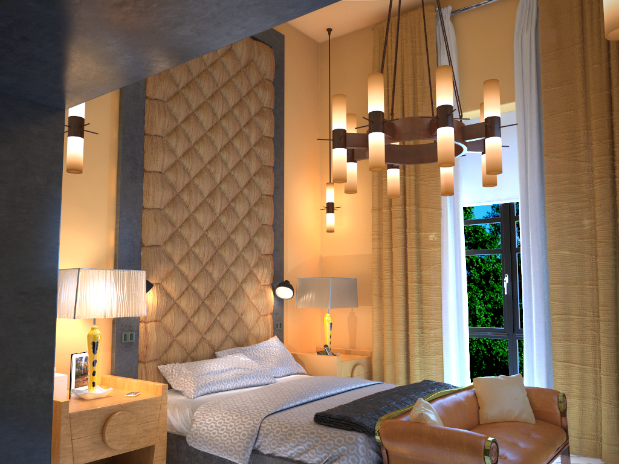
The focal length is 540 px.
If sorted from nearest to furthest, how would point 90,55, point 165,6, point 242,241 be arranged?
1. point 165,6
2. point 90,55
3. point 242,241

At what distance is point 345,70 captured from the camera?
6025 millimetres

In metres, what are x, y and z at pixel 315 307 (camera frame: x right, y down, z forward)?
(0.06, 0.62, 5.17)

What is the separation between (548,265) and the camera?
4460mm

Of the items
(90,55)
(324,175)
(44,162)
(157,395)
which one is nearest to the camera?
(90,55)

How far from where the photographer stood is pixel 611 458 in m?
4.00

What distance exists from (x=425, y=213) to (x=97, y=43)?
383 cm

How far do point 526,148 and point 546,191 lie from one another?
0.44 metres

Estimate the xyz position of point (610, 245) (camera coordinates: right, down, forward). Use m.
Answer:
(2.31, 0.02, 4.11)

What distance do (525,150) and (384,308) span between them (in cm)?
194

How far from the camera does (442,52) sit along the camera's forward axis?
17.1 feet

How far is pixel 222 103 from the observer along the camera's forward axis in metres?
4.81

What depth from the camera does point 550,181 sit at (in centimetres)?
447

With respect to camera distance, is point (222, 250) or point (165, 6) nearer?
point (165, 6)

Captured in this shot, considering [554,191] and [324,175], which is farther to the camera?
[324,175]

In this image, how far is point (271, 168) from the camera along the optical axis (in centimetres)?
533

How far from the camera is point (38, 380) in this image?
7.43ft

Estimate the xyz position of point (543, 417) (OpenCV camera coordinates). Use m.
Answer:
(1.62, 1.21, 3.72)

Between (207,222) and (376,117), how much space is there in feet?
7.09

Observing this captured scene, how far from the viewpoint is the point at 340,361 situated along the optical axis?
16.5ft

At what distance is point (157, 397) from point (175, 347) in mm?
899

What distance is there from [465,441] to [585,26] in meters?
3.63
